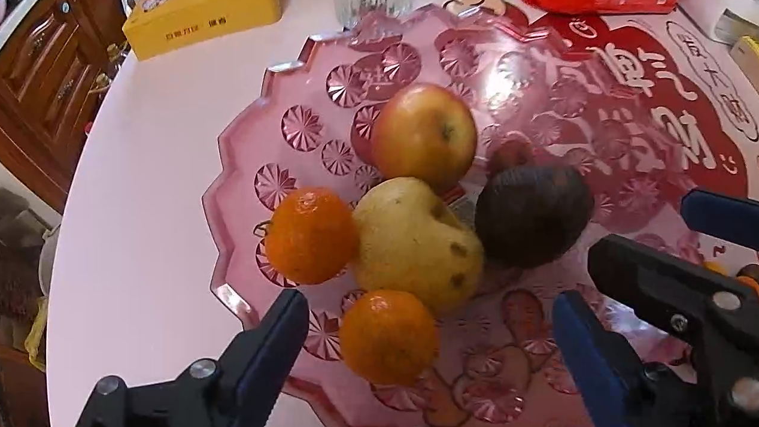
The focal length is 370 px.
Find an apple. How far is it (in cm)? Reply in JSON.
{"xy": [425, 138], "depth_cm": 19.4}
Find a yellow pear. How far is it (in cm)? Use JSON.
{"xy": [415, 249], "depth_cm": 15.7}
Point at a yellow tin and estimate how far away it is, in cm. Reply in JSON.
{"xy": [206, 3], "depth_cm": 28.0}
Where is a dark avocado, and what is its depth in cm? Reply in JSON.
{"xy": [532, 216], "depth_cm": 17.5}
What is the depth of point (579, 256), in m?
0.231
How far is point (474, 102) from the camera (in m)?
0.261
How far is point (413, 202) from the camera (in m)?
0.169
